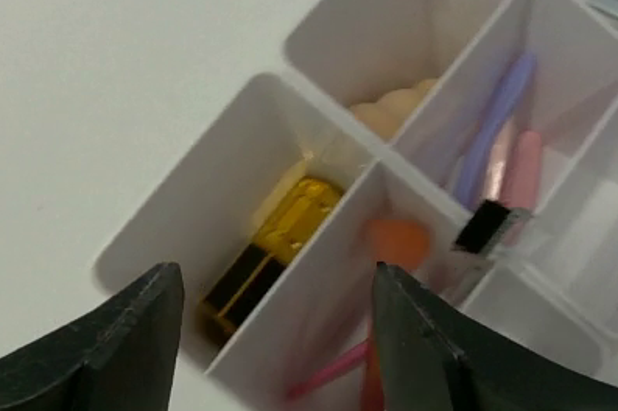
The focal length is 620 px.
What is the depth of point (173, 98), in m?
0.38
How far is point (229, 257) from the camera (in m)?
0.27
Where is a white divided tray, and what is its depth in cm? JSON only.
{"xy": [444, 0], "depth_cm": 27.4}
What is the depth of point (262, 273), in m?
0.26
